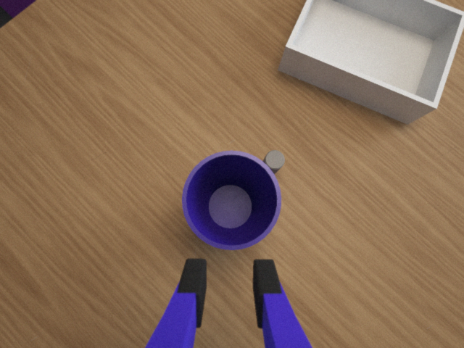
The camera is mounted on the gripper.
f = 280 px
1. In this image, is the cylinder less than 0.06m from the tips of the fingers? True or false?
False
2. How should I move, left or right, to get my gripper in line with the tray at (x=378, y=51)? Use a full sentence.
Relative to the end effector, the tray falls on the right.
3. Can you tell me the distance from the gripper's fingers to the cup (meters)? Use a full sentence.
Distance from the claw tips to the cup is estimated at 0.137m.
